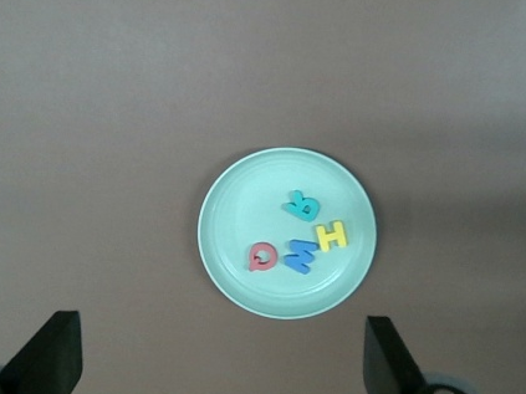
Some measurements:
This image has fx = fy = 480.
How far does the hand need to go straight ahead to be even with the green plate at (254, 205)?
Close to 15.6 in.
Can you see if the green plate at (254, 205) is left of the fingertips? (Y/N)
N
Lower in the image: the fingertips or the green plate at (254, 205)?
The fingertips are lower in the image.
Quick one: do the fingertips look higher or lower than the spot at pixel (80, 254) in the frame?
In the frame, the fingertips appear lower than the spot at pixel (80, 254).
